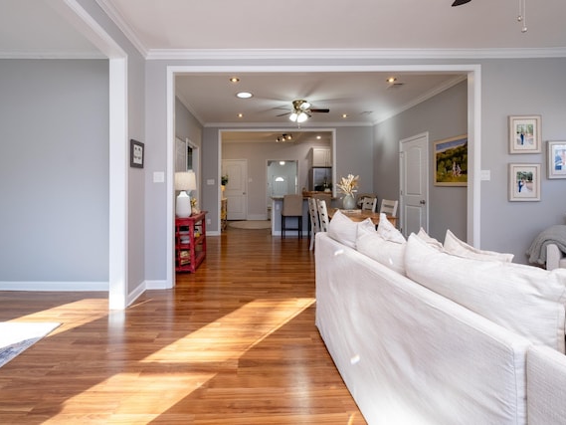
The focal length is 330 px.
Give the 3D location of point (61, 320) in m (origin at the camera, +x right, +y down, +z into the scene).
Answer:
(-1.78, 0.87, 2.63)

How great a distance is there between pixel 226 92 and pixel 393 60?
254 cm

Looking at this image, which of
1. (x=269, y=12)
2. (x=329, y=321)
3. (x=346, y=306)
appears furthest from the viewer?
(x=269, y=12)

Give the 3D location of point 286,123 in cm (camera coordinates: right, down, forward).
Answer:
(9, -196, 725)

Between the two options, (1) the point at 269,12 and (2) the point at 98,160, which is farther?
(2) the point at 98,160

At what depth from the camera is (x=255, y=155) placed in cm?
1122

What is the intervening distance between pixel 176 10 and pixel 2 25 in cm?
154

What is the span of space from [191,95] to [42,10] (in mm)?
2665

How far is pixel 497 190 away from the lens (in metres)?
3.57

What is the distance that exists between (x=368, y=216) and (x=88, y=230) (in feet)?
10.9

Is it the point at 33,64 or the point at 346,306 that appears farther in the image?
the point at 33,64

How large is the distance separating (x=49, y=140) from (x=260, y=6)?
252 cm

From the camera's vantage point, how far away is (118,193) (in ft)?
9.58

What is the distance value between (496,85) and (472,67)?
0.33m

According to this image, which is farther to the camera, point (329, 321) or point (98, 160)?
point (98, 160)

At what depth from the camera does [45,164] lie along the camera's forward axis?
3.39 meters

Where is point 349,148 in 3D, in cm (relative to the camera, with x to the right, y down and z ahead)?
(151, -145, 746)

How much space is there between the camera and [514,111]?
11.7 feet

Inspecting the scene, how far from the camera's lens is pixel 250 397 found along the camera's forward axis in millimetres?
1662

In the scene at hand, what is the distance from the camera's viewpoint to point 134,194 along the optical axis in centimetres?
320

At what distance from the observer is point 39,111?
11.1 ft

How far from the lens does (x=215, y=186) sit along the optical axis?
297 inches

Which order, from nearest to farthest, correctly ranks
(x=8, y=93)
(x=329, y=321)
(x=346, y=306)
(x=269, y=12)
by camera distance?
(x=346, y=306) → (x=329, y=321) → (x=269, y=12) → (x=8, y=93)
